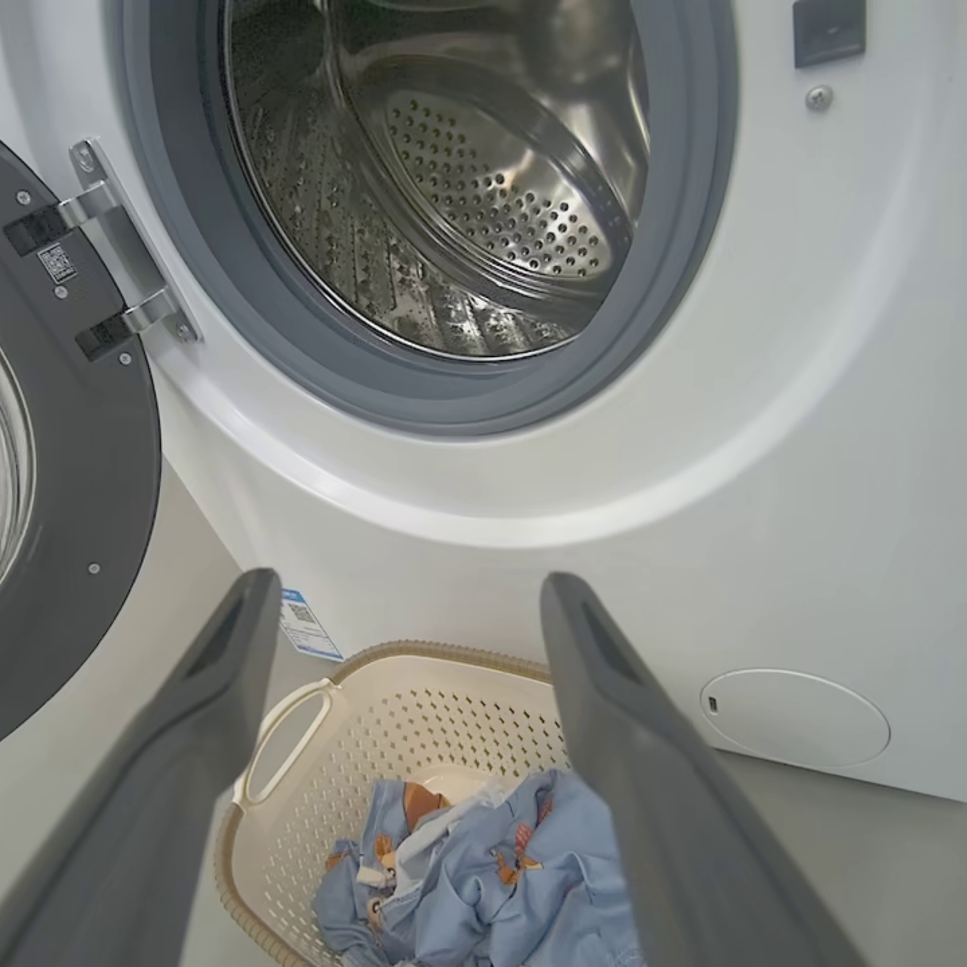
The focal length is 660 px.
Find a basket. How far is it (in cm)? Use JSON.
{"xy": [437, 716], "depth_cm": 55.9}
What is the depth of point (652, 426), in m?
0.36
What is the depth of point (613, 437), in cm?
37.4
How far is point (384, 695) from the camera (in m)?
0.55
